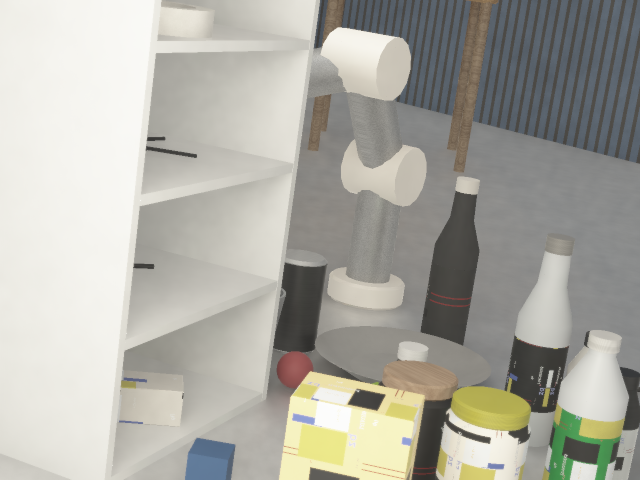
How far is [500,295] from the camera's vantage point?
6.330 ft

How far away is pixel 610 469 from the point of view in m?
1.130

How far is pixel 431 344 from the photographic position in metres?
1.567

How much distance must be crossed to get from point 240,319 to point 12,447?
1.030 feet

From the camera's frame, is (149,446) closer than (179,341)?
Yes

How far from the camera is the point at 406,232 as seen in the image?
229.1 cm

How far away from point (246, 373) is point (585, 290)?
34.81 inches

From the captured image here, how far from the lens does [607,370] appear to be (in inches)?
43.76

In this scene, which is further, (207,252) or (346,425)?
(207,252)

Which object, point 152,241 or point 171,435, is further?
point 152,241

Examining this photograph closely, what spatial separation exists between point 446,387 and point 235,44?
1.218 ft

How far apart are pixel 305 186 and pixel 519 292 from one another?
2.491 ft

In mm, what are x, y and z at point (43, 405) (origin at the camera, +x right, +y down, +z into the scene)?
(-250, 150, 1085)

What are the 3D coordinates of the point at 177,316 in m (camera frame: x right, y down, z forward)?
(-0.135, 0.072, 1.132)

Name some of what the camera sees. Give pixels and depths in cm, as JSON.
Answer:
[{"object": "bottle", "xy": [589, 415], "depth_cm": 110.8}]

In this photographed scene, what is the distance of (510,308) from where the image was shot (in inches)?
73.25

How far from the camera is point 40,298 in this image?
3.503ft

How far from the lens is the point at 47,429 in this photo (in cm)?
108.7
